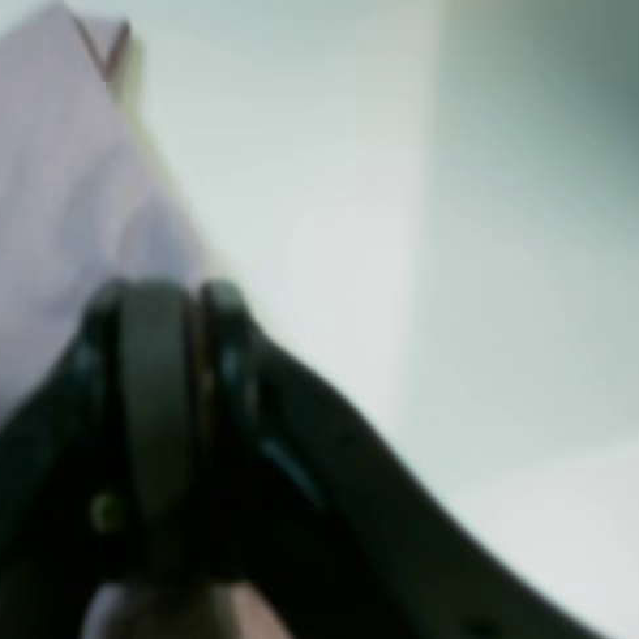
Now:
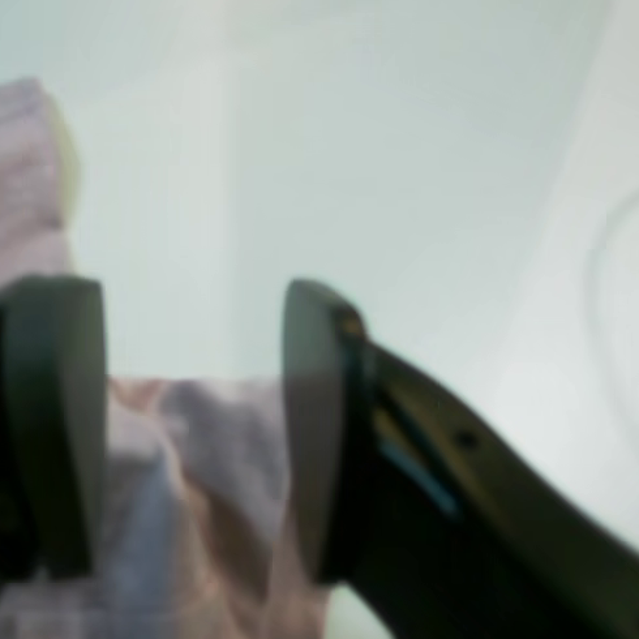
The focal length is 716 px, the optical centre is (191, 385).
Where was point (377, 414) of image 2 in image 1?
on the gripper
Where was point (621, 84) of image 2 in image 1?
out of view
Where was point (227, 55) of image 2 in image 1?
hidden
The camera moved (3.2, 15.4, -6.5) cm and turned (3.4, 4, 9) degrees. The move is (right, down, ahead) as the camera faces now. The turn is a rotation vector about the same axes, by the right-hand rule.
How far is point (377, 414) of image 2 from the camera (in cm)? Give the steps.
Same point in image 1: it moves with the camera, so can't triangulate
Depth by eye ≈ 8.6 cm
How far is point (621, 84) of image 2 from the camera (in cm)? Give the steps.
Same point in image 1: out of view, so can't triangulate
Depth by eye ≈ 26.4 cm
